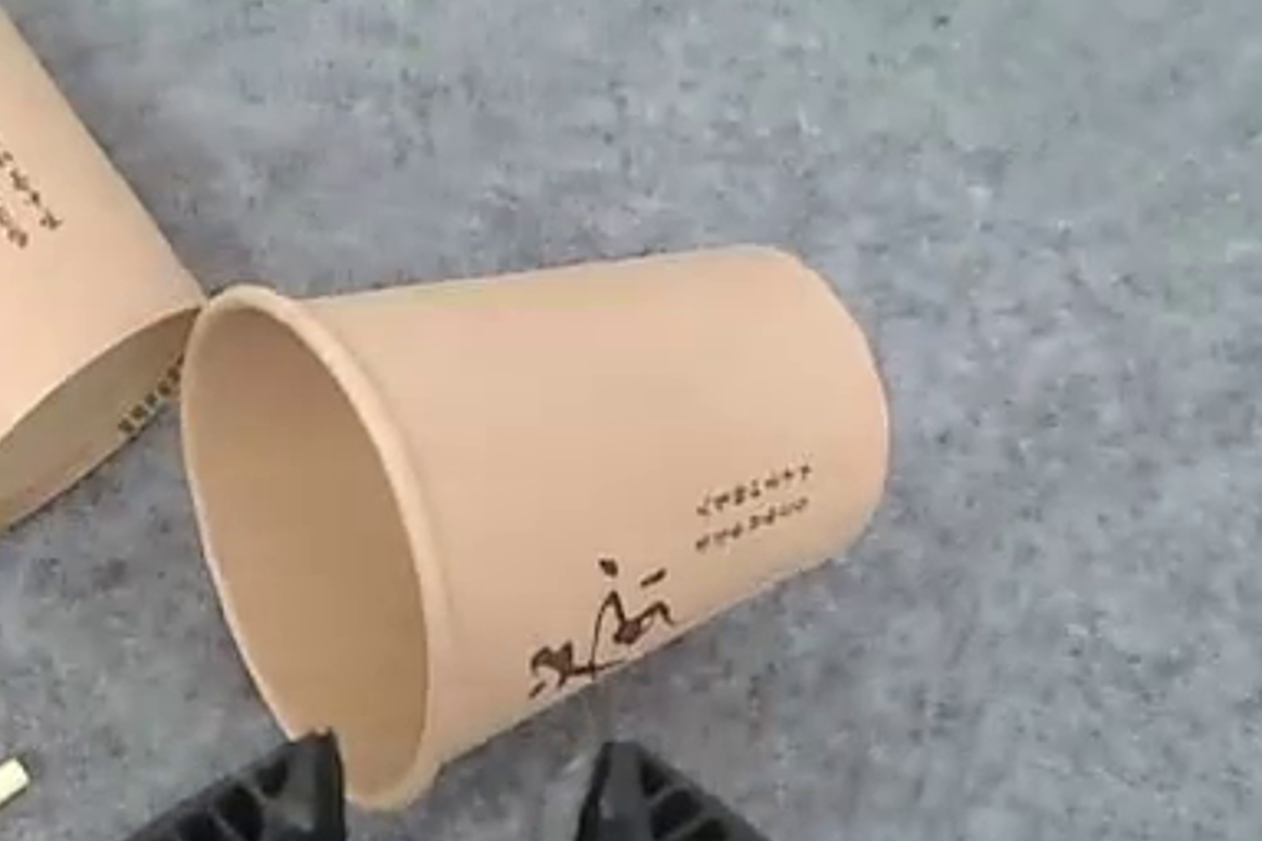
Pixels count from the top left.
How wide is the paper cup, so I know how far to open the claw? 0.057 meters.
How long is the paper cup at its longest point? 0.102 meters.
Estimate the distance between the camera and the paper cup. 0.179 meters.
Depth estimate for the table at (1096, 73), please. 0.316 meters.
